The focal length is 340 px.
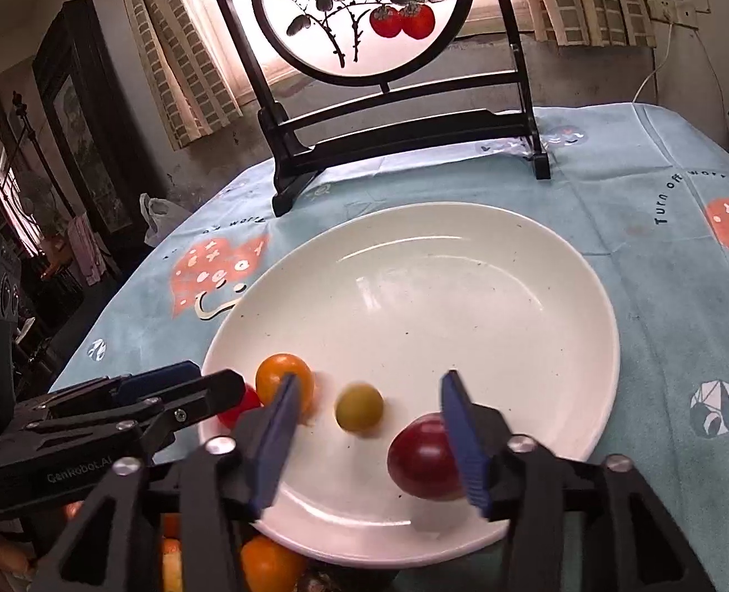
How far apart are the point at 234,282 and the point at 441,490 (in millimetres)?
302

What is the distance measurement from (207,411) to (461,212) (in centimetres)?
22.4

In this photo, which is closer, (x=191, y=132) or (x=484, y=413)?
(x=484, y=413)

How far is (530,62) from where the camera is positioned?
2.355ft

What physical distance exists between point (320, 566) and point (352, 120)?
1.139 metres

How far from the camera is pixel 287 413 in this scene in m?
0.104

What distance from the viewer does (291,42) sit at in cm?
37.0

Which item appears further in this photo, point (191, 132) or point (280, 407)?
point (191, 132)

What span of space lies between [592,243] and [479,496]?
23.0 centimetres

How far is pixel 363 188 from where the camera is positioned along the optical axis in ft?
1.349

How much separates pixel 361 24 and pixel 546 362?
0.410 meters

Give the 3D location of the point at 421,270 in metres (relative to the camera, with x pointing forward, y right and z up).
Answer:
(0.259, 0.044, 0.020)

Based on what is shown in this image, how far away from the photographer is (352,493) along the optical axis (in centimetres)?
15.3

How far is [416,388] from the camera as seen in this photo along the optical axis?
189 millimetres

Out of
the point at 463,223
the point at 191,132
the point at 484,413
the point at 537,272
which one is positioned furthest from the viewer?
the point at 191,132

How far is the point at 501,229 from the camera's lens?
23.4 centimetres

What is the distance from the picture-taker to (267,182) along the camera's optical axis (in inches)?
23.41

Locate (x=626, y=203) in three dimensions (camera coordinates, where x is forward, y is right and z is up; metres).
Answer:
(0.232, 0.235, 0.083)

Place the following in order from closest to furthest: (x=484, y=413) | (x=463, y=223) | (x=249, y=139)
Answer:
(x=484, y=413), (x=463, y=223), (x=249, y=139)

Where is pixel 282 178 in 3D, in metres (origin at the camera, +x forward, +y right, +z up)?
(0.459, -0.118, 0.168)

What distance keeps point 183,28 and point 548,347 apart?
1.332 meters

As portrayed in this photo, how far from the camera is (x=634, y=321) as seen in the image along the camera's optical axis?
15.9 centimetres

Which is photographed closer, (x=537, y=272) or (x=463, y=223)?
(x=537, y=272)
